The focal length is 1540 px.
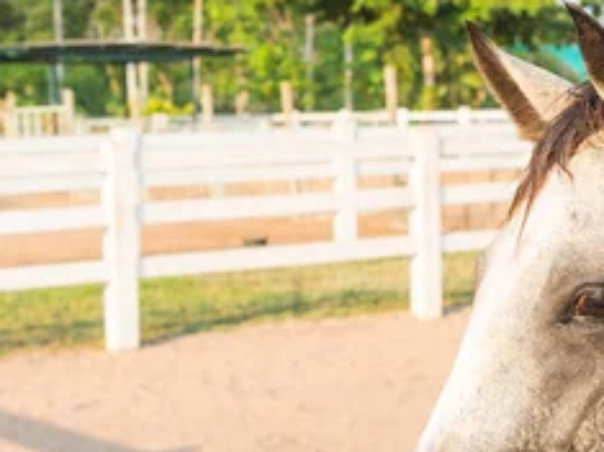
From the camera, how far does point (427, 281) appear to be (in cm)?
1119

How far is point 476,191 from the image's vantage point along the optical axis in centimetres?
1200

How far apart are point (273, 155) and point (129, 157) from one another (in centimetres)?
200

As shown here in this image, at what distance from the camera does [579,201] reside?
197 cm

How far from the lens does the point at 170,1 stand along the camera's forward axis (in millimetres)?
48709

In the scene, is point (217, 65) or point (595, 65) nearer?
point (595, 65)

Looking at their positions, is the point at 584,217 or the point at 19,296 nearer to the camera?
the point at 584,217

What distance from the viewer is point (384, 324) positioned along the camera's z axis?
11.0 metres

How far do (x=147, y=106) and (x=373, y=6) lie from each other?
7.59m

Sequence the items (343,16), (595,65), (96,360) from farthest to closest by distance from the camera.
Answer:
1. (343,16)
2. (96,360)
3. (595,65)

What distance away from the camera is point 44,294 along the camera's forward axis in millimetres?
12749

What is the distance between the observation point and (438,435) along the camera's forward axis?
1907mm

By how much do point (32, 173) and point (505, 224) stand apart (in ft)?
30.8

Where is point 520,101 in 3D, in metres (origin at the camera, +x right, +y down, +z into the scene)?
(0.33, -0.19, 2.29)

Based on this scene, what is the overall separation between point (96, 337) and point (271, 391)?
7.14 feet

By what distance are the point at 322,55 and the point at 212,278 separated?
31.4 meters

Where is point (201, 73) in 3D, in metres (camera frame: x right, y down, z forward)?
(-2.80, -4.31, 44.29)

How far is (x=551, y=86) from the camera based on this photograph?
227 centimetres

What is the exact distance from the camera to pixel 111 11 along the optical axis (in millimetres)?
55709

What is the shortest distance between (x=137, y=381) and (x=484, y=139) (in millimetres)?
6458

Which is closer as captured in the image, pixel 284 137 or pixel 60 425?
pixel 60 425

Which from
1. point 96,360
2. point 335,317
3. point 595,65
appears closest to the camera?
point 595,65

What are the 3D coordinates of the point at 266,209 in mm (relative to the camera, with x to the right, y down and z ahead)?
(-260, -121, 11385)
